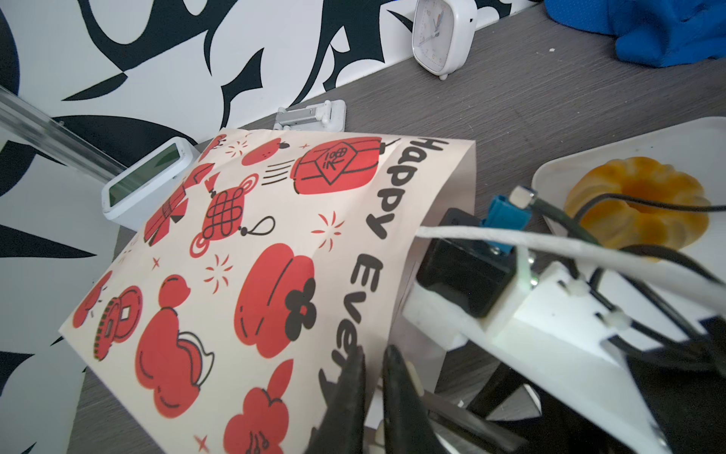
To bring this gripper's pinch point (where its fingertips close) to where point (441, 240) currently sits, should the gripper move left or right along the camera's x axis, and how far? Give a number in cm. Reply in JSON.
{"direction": "right", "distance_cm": 2.8}

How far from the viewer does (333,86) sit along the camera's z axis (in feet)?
1.55

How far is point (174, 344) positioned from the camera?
15.1 centimetres

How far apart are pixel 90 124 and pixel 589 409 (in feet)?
2.15

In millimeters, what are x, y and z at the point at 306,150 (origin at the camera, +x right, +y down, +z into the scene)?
(-49, -47, 189)

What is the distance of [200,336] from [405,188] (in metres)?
0.14

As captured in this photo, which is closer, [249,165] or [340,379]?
[340,379]

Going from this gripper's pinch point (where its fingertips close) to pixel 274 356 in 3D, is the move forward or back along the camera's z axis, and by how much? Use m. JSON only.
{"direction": "forward", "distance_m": 0.029}

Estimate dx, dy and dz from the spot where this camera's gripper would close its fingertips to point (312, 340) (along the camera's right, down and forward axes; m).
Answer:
(-0.026, 0.001, 0.020)

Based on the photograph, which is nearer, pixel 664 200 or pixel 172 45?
pixel 664 200

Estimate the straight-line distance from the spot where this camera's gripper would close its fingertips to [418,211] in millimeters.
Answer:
59

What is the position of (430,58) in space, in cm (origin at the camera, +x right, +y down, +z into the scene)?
(8.9, -22.6, 38.8)

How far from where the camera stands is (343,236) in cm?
13.2

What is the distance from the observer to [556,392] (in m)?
0.09

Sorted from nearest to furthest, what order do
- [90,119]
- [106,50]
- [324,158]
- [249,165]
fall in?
[324,158], [249,165], [106,50], [90,119]

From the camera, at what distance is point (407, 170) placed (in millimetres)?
130

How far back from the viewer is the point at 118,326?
6.71 inches

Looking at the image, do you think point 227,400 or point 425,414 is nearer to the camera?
point 425,414

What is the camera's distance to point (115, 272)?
196 millimetres

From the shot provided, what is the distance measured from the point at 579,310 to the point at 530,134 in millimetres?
286

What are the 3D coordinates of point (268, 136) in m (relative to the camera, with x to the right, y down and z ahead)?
(-0.092, -0.068, 0.227)

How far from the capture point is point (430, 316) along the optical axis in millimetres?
104

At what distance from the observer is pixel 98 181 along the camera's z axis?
45.2 centimetres

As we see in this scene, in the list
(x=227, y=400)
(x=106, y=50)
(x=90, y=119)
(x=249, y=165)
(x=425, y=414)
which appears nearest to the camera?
(x=425, y=414)

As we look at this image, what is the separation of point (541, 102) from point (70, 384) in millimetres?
719

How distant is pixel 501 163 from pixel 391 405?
0.30 meters

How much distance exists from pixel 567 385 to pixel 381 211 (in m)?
0.09
